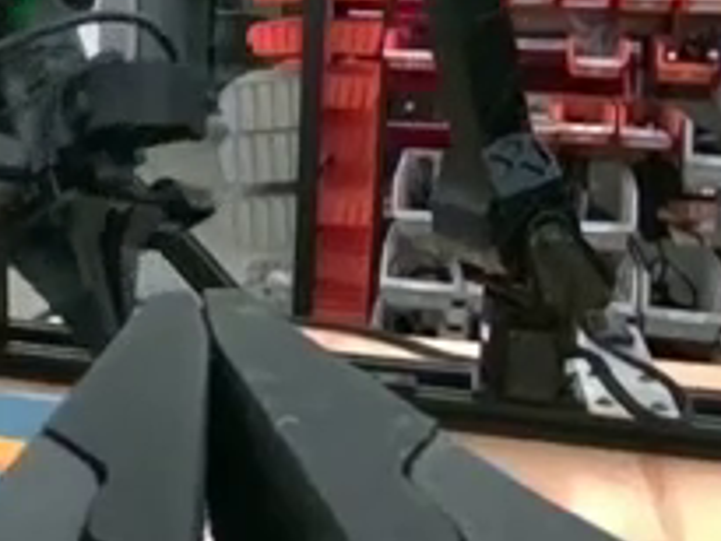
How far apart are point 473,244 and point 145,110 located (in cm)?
25.5

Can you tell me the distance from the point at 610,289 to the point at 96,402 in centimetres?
67.9

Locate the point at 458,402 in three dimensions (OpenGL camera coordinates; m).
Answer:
(0.054, -0.079, -0.741)

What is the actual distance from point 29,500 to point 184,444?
0.01 metres

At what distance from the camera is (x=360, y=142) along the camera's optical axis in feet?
8.62

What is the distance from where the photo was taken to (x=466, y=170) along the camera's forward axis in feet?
2.33

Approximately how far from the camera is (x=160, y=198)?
577mm

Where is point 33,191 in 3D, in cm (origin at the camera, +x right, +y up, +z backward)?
(-15.3, 3.6, -51.5)

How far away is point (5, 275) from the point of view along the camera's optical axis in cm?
76.4

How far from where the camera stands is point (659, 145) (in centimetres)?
225.8

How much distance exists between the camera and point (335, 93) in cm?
264.6

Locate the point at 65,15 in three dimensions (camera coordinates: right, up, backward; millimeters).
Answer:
(-154, 133, -572)

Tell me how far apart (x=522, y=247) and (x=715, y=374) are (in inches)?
8.89

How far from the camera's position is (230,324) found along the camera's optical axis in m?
0.10

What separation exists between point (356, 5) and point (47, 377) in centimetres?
195.3

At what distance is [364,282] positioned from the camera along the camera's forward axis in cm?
268.2

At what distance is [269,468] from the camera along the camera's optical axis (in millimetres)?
81
